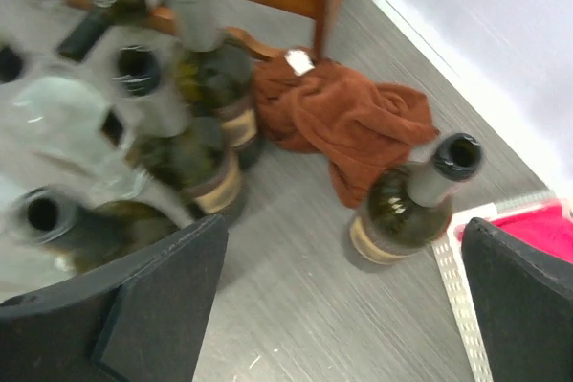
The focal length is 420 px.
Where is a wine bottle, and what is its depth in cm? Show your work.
Position in the image: (403, 215)
Edge pixels: (400, 165), (439, 236)
Size in pixels = √((439 − 400)² + (236 − 165)²) = 81 px
Actual size ≈ 6.4 cm
Depth = focal length × actual size ÷ size in pixels = 420 × 6.4 ÷ 81 = 33.2 cm
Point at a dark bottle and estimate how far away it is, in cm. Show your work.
Position in the image: (188, 158)
Edge pixels: (145, 166), (197, 116)
Size in pixels = √((197 − 145)² + (166 − 116)²) = 72 px
Actual size ≈ 5.7 cm
Depth = focal length × actual size ÷ size in pixels = 420 × 5.7 ÷ 72 = 33.2 cm
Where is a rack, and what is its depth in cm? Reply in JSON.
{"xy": [310, 0], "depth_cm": 44.6}
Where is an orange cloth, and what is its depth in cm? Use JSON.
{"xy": [335, 115], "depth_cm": 51.2}
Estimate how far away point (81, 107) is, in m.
0.343
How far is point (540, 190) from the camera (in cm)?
57.0
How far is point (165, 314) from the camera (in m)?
0.103
